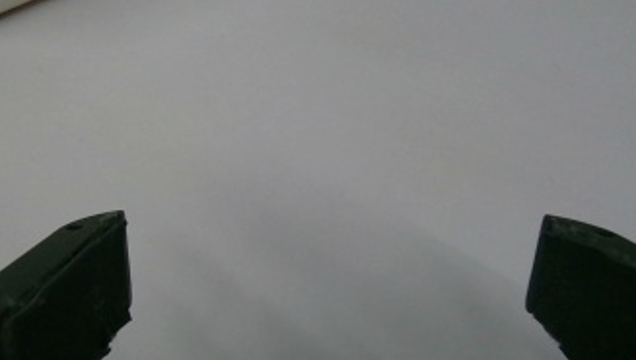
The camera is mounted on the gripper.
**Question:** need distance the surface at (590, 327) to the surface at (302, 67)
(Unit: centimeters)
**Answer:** 18.4

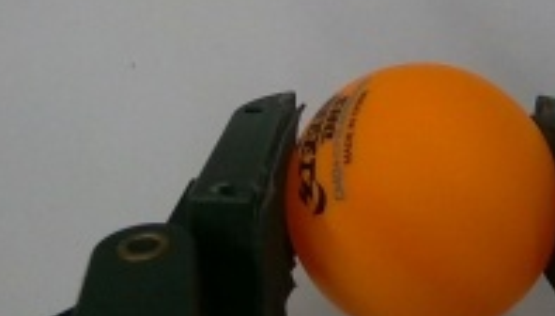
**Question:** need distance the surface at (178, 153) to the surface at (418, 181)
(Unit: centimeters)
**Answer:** 9.8

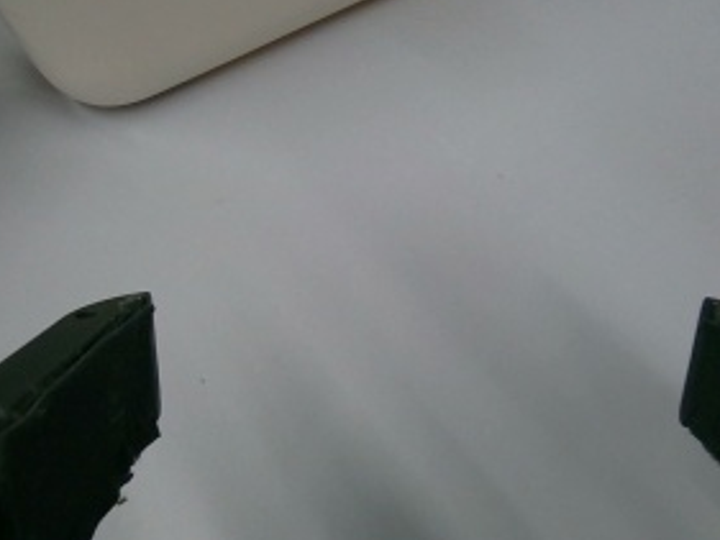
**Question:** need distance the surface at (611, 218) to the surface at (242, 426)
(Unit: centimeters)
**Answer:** 13.8

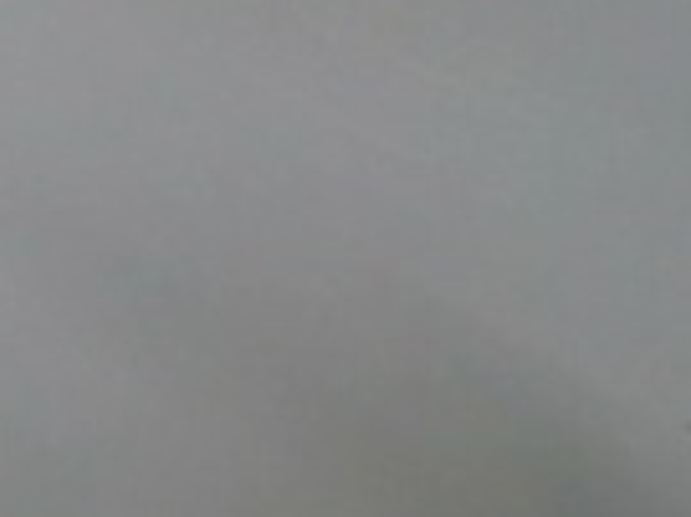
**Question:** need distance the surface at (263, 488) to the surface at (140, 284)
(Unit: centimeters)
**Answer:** 4.3

